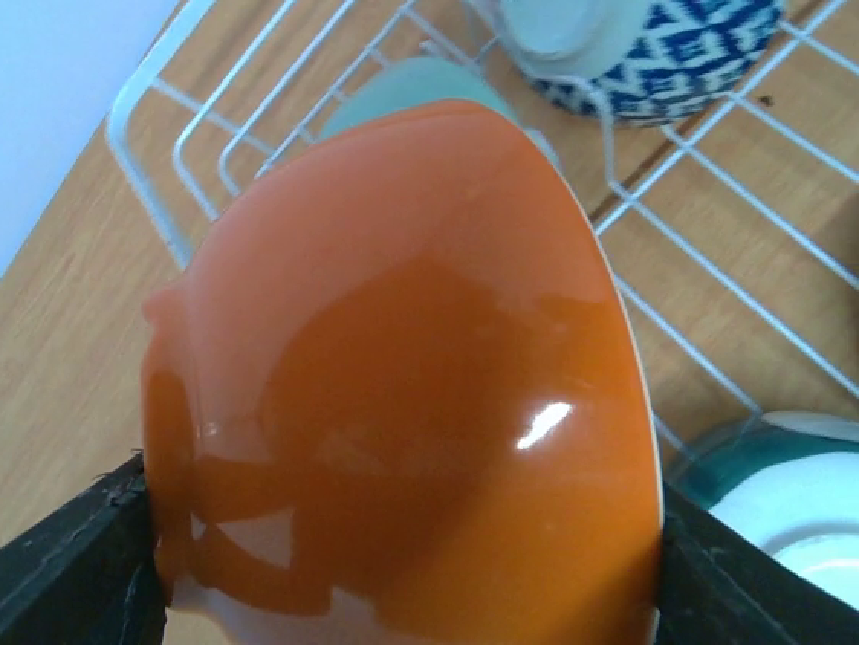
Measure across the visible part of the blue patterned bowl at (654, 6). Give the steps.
Real span ≈ 9.7 cm
Edges: (495, 18), (778, 18)
Span in pixels = 778 - 495 = 283 px
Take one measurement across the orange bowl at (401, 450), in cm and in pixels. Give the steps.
Real span ≈ 6.7 cm
Edges: (142, 372), (639, 372)
Span in pixels = 639 - 142 = 497 px
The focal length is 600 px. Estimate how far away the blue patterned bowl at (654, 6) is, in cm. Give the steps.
Distance = focal length * real span / span in pixels = 600 * 9.7 / 283 = 20.6 cm
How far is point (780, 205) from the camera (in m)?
0.246
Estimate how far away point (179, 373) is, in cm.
8.3
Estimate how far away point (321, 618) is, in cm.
7.3
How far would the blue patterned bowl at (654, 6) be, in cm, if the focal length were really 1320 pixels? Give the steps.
Distance = focal length * real span / span in pixels = 1320 * 9.7 / 283 = 45.2 cm
